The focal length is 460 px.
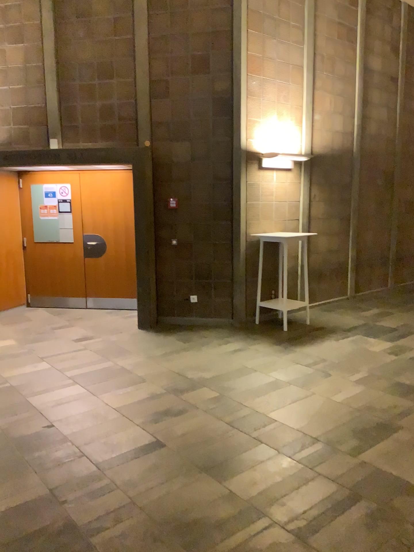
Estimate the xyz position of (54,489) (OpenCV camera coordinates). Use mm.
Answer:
(-827, 1193, 2492)

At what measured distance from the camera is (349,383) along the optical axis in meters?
3.91

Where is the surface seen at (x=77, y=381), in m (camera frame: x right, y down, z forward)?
(-1.12, 0.98, 4.00)

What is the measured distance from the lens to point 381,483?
253 cm

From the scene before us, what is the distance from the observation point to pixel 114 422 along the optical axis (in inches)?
128

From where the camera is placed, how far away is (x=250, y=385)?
3.90 meters

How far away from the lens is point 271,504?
92.5 inches

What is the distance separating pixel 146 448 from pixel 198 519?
0.75 m

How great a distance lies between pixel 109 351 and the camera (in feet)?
15.9

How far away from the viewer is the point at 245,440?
301 cm

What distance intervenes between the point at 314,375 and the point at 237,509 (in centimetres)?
201

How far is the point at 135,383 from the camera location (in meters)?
3.95

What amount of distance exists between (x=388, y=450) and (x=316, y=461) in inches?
19.1

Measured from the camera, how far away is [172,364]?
444cm

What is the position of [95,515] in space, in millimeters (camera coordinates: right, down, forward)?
(-553, 1219, 2279)
